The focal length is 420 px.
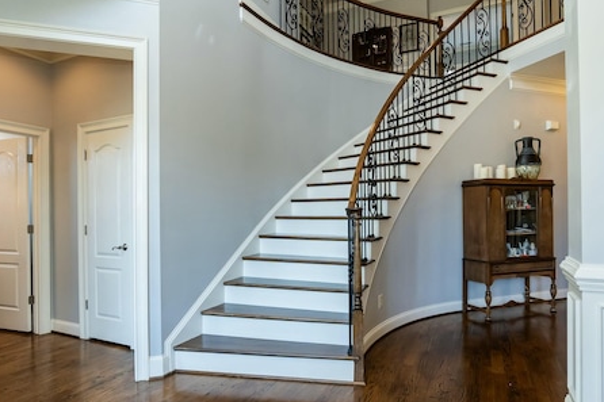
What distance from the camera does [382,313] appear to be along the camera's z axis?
13.0 feet

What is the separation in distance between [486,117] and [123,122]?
161 inches

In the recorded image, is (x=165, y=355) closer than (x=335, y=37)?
Yes

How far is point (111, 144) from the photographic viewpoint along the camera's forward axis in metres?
3.91

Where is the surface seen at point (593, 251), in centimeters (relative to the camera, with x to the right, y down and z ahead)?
(140, 24, 204)

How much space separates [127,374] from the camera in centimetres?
304

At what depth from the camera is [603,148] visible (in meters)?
2.04

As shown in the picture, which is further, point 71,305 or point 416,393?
point 71,305

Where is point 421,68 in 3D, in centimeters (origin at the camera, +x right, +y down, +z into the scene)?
(178, -197, 635)

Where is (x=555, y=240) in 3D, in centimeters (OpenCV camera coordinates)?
(328, 52, 548)

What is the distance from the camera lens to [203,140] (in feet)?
11.3

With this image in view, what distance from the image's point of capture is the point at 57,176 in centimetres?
419

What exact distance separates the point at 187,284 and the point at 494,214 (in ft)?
11.0

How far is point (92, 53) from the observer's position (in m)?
3.01

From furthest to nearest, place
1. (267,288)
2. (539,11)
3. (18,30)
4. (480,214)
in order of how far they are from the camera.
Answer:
(539,11) > (480,214) > (267,288) > (18,30)

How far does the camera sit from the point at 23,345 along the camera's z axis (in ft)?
12.3

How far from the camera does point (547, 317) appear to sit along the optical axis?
4615 millimetres

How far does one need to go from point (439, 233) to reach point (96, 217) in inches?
143

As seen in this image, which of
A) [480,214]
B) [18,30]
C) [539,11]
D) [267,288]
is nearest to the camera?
[18,30]

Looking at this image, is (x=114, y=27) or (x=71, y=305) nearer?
(x=114, y=27)

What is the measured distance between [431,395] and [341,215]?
198 centimetres

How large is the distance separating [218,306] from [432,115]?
3257mm

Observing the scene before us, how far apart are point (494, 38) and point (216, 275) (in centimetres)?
692
